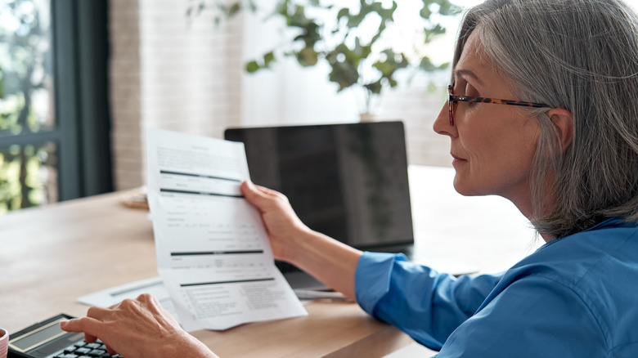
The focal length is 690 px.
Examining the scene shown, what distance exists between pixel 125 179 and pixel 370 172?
2.32 m

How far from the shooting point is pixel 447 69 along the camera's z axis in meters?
2.13

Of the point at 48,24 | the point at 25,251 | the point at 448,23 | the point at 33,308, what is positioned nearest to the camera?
the point at 33,308

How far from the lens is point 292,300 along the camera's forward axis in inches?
47.5

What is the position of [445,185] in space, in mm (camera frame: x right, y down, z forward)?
(422, 23, 2307)

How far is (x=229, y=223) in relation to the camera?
1236mm

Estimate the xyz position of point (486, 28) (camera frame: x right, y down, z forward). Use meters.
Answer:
(0.23, -0.21, 0.95)

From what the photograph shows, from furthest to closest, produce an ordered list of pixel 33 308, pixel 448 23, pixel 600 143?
pixel 448 23
pixel 33 308
pixel 600 143

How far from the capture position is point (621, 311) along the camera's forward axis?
0.76 metres

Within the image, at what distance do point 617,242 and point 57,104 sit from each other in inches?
119

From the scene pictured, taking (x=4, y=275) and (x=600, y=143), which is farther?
(x=4, y=275)

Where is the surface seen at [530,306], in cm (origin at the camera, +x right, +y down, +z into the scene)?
(23, 14, 76)

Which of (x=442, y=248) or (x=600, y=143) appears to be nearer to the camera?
(x=600, y=143)

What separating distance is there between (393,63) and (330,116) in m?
1.77

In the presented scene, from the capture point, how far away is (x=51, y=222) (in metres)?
1.68

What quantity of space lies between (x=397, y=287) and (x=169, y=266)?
0.40m

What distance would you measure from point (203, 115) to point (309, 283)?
2575 millimetres

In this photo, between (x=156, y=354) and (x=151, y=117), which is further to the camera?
(x=151, y=117)

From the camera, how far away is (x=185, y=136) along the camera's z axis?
49.1 inches

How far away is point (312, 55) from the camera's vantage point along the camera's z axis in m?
1.95

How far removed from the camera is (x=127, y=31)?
3.41 meters

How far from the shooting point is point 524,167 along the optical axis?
924 millimetres

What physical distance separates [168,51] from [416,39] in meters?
1.78
